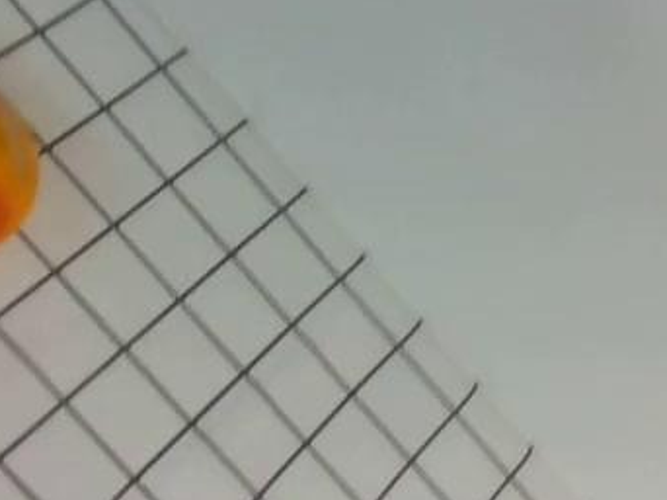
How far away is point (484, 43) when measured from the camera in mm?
489

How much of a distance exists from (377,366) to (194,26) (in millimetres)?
191

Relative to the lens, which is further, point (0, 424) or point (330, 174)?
point (330, 174)

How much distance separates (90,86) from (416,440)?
23.7 cm

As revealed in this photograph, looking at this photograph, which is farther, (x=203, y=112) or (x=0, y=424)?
(x=203, y=112)

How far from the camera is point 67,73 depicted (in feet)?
1.798

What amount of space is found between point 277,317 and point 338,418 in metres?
0.058

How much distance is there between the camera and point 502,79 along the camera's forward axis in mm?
495

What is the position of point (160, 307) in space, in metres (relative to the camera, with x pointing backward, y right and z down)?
(-0.544, -0.080, 0.027)

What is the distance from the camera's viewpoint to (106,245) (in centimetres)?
53.8

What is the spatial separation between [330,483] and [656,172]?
0.212 metres

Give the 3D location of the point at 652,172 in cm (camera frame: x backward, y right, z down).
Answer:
(-48.4, 13.0, -3.1)

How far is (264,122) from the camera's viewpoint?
22.95 inches

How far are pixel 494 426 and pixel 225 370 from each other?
15.3cm

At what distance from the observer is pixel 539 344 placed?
1.902 ft

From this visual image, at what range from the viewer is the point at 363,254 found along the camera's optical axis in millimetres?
601

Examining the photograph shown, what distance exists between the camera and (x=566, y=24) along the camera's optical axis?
1.518ft

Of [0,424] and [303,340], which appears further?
[303,340]

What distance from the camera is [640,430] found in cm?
58.0

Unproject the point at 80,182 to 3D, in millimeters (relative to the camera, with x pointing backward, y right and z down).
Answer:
(-539, -116, -31)

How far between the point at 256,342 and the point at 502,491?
156 millimetres
